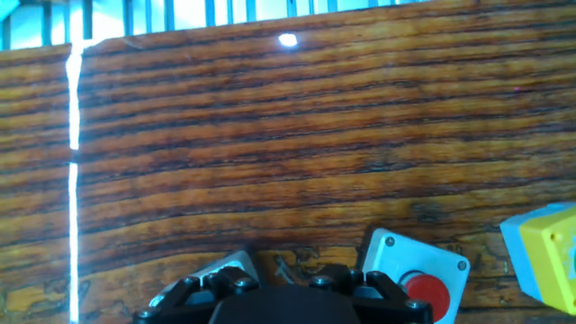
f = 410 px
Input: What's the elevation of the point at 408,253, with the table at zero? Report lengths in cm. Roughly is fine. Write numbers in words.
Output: seven centimetres
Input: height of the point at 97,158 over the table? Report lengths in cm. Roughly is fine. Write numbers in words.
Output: zero centimetres
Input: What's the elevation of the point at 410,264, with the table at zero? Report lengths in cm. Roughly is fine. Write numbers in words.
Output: seven centimetres
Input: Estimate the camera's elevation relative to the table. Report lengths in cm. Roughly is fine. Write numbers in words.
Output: thirty-nine centimetres
